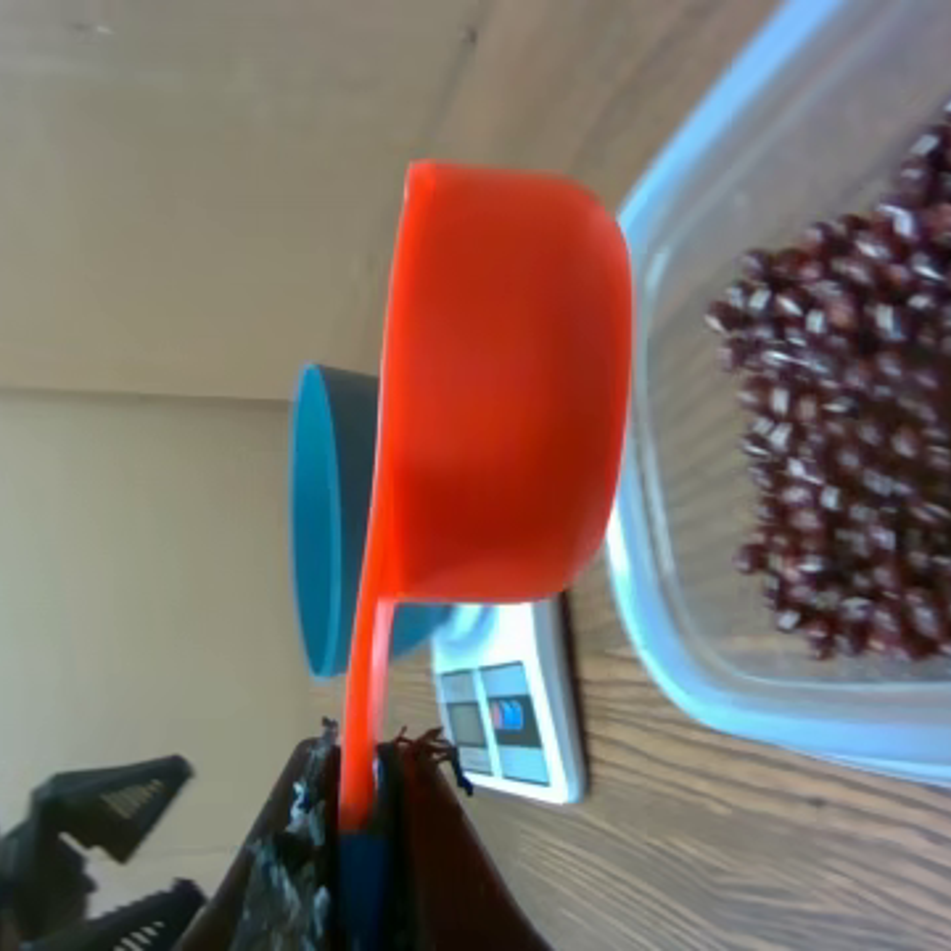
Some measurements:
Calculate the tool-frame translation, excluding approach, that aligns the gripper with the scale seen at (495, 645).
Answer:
right by 2.0 in, down by 7.0 in
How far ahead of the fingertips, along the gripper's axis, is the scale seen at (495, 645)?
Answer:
about 10.7 in
